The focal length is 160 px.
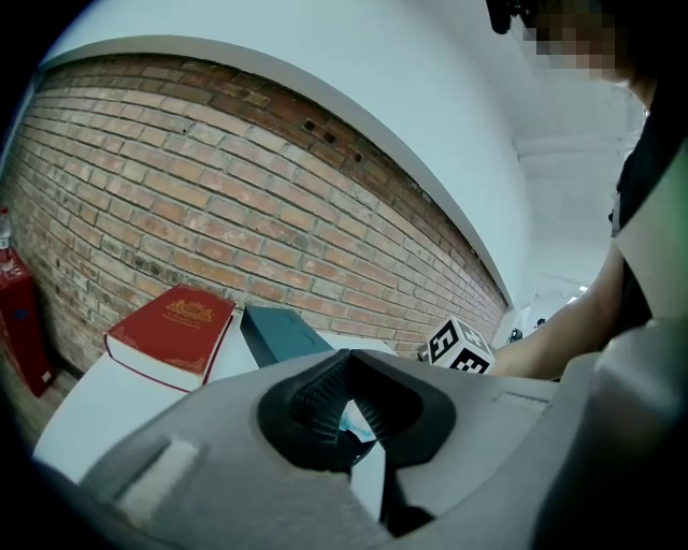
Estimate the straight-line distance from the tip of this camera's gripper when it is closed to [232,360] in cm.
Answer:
30.4

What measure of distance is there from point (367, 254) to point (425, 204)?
381 mm

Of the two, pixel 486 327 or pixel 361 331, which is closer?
pixel 361 331

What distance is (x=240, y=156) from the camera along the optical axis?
348 millimetres

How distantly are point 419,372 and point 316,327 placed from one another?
0.535m

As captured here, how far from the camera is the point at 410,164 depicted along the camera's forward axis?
486mm

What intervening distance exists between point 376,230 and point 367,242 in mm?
61

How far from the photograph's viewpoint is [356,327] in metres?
0.638

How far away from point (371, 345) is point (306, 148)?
0.748m

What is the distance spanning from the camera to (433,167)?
1.534 ft

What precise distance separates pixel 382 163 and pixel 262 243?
507mm

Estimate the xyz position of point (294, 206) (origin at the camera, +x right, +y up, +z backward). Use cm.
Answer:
(-15.2, 19.6, -44.8)

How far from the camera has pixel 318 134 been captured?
42.1 centimetres

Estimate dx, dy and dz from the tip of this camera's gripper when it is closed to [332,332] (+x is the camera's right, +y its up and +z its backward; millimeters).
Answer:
(-57, -175, -485)

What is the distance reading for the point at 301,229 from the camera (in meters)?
0.471

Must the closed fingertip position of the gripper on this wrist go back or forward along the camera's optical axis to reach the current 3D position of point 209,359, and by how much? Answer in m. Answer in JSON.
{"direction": "forward", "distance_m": 0.077}

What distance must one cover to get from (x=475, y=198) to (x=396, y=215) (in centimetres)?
45.9

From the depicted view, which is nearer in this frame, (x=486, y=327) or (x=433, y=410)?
(x=433, y=410)

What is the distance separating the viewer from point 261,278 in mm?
450

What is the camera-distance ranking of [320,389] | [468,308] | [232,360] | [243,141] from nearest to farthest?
[320,389], [232,360], [243,141], [468,308]

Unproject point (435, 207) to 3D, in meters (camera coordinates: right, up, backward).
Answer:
(0.440, 0.318, -0.702)

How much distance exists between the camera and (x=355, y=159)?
49.0cm

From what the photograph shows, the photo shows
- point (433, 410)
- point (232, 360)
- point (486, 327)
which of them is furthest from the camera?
point (486, 327)

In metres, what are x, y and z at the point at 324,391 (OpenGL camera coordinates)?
(-0.011, -0.059, -0.070)

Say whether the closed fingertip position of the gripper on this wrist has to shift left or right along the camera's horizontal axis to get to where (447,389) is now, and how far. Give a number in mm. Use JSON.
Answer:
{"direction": "right", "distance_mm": 32}

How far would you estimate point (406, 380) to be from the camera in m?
0.060

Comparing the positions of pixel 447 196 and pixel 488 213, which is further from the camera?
pixel 488 213
